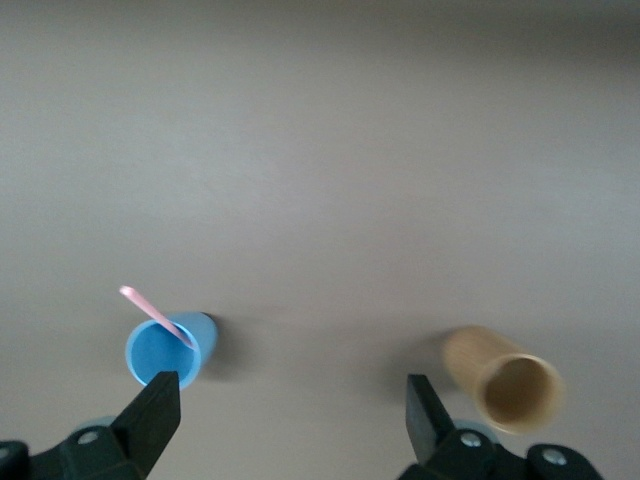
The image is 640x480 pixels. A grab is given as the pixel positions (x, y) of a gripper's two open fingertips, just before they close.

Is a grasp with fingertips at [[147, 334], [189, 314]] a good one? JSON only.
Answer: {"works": true}

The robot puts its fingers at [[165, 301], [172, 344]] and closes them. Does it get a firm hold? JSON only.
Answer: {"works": false, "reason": "finger_hits_object"}

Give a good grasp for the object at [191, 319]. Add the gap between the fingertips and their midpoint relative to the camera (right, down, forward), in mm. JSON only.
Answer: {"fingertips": [[161, 334], [225, 368]], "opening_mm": 80, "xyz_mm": [-143, 122, 428]}

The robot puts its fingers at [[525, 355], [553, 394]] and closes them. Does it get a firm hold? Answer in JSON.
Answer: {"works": false, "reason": "finger_hits_object"}

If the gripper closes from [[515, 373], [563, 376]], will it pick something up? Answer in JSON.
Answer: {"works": true}

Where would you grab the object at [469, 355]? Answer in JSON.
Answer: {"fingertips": [[473, 413], [510, 338]]}

